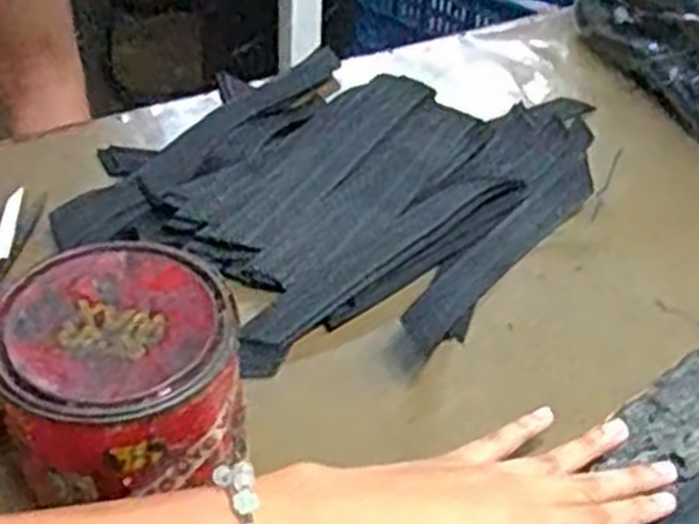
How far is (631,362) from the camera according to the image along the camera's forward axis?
507mm

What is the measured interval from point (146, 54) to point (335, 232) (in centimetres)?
150.5

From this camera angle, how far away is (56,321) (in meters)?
0.403

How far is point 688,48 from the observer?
2.234ft

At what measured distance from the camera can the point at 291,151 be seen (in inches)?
23.62

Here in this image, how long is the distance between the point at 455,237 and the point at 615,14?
290mm

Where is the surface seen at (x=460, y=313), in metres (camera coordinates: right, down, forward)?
(0.063, 0.029, 0.533)

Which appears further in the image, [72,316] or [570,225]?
[570,225]

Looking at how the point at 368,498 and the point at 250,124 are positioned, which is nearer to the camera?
the point at 368,498

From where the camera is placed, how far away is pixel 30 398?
0.372 meters

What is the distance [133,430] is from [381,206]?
247mm

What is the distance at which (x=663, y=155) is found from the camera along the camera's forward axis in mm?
659

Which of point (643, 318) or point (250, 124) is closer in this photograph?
point (643, 318)

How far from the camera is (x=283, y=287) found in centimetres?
53.1

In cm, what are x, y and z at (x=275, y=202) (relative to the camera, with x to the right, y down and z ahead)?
(-4.3, -3.5, 56.5)

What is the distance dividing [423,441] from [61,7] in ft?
2.993

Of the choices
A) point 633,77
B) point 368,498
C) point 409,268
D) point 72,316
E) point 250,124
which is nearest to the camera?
point 368,498

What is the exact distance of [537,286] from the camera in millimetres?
559

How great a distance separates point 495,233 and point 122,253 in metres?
0.239

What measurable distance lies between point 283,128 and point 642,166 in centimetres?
24.5

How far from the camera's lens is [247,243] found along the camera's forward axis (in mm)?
544

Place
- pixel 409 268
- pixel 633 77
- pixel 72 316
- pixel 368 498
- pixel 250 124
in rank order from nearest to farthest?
pixel 368 498 < pixel 72 316 < pixel 409 268 < pixel 250 124 < pixel 633 77

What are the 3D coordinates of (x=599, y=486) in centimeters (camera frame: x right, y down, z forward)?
(11.3, 10.1, 41.6)
